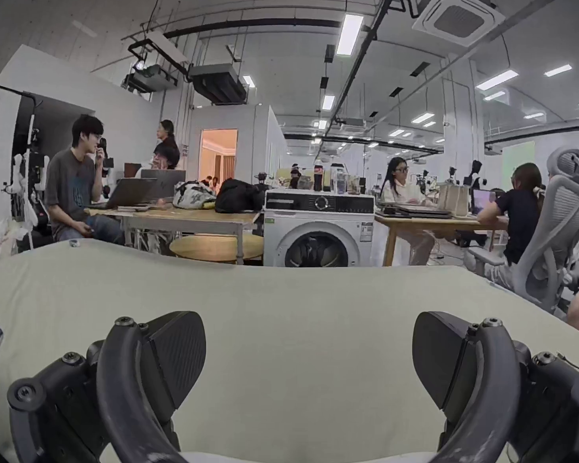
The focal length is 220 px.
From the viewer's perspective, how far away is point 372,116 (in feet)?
24.761

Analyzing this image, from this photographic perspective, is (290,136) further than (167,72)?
Yes

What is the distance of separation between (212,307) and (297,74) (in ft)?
25.662

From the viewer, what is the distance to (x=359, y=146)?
7.377 metres

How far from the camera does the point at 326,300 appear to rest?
2.012 feet

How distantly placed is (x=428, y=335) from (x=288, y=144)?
804.5cm

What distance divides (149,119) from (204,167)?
2138 mm

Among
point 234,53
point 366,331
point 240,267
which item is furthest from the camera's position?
point 234,53

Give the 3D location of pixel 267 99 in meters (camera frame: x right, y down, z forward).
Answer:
(-0.884, -4.725, 7.139)

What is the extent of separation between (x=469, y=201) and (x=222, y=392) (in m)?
1.737

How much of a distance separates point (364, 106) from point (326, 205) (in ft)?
26.911

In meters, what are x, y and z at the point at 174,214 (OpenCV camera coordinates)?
(-0.546, -0.072, 0.979)

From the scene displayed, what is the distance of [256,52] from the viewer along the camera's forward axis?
5.209m

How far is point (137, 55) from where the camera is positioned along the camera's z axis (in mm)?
3137

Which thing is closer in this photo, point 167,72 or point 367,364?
point 367,364

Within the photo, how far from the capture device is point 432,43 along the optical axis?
3667 mm

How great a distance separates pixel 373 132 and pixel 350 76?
11.488 feet

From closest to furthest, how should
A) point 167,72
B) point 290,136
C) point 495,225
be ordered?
point 495,225
point 167,72
point 290,136

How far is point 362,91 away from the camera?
6.892 m

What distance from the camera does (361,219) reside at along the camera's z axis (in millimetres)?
1134

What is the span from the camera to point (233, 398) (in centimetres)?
27.7

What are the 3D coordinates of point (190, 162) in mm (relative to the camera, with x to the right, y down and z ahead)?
(-2797, -1862, 5745)

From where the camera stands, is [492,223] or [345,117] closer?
[492,223]
